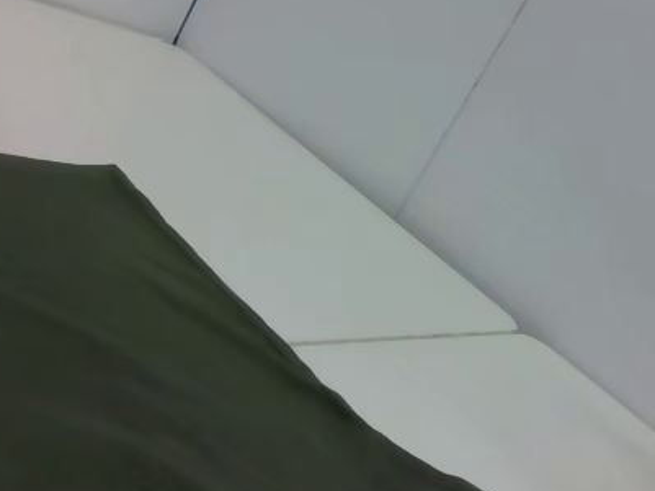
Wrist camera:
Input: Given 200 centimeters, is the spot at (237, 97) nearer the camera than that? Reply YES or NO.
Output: YES
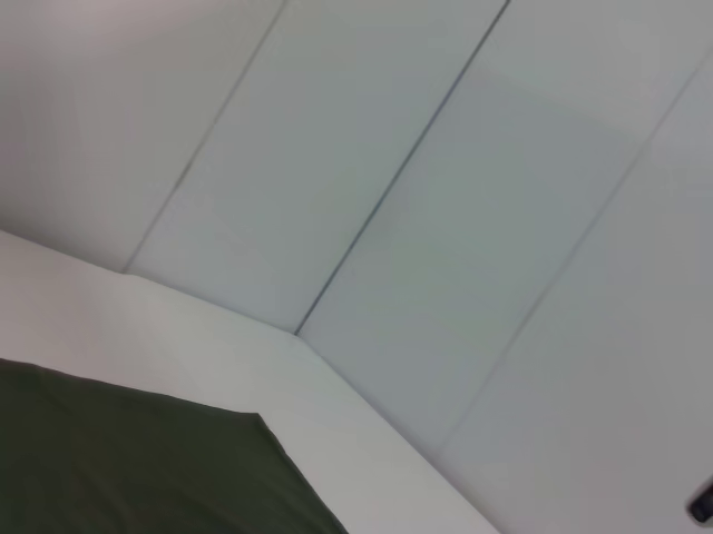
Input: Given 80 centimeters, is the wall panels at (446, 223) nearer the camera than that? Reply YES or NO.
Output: NO
